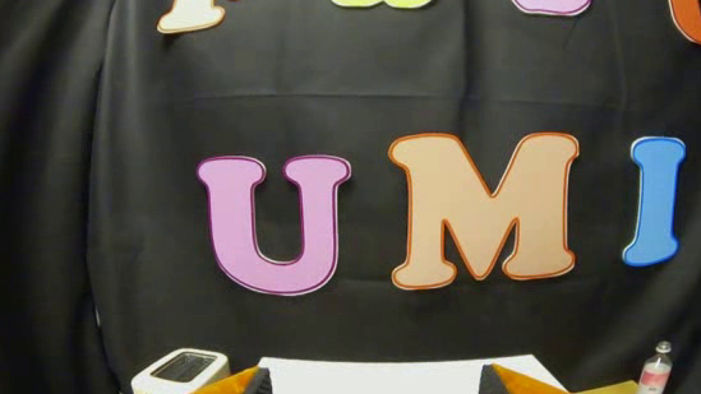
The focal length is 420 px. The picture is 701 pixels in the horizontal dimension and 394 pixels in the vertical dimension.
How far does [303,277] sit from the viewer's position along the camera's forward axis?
78.1cm

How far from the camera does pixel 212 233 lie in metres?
0.81

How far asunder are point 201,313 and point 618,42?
3.727 ft

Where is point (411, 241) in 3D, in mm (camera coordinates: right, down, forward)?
(112, 94, 739)

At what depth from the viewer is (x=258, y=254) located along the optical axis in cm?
79.2

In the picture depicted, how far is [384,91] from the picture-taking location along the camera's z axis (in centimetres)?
76.7

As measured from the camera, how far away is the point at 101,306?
0.85 metres

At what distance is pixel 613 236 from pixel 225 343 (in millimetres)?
853

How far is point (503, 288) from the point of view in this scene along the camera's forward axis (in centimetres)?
71.9

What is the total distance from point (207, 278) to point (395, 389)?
50.6 cm

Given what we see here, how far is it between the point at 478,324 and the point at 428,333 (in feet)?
0.32

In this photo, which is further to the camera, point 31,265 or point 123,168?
point 123,168

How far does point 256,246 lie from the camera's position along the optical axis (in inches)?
31.26

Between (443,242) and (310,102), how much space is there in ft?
1.32

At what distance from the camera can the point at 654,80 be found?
67.9 cm

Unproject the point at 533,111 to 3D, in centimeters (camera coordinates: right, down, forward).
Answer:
(34.9, -18.6, 71.2)

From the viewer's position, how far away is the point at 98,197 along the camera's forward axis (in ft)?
2.81

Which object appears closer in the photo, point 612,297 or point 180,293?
point 612,297

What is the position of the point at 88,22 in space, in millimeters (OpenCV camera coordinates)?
(-699, -512, 818)

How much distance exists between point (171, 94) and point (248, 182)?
0.31m
